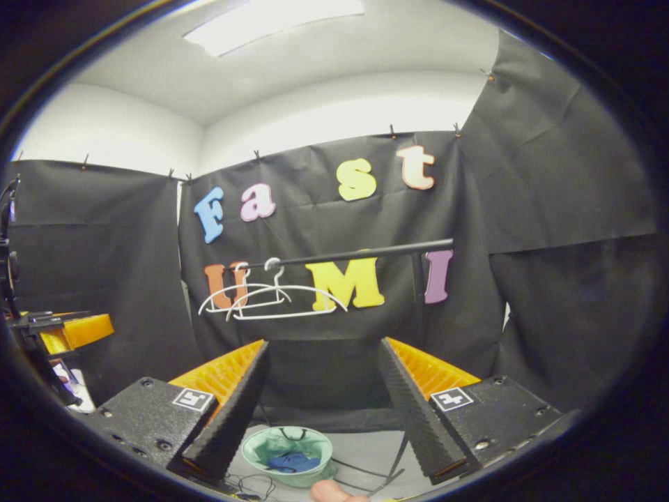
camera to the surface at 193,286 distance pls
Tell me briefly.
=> Roughly 107.2 cm from the viewpoint.
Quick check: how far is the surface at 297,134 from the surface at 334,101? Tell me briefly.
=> I'd say 51.2 cm.
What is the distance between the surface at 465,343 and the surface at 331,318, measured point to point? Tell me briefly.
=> The distance is about 66.8 cm.
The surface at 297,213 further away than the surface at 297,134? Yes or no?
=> no
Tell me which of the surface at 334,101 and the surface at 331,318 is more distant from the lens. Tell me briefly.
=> The surface at 334,101.
